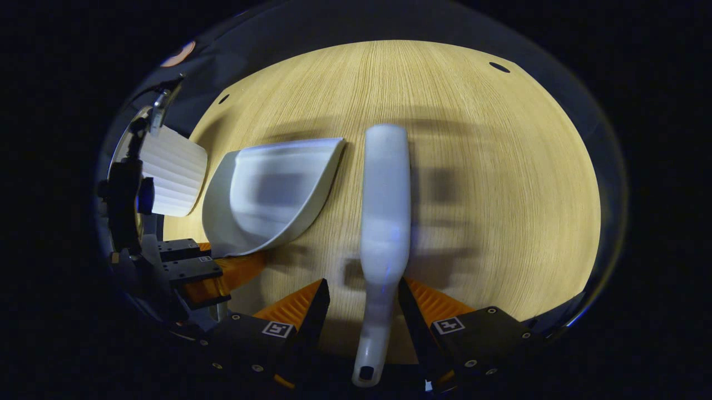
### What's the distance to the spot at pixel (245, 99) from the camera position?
Its depth is about 28.7 cm.

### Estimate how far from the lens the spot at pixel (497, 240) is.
It's 12.8 cm away.

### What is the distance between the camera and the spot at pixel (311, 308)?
Looks like 9.3 cm.

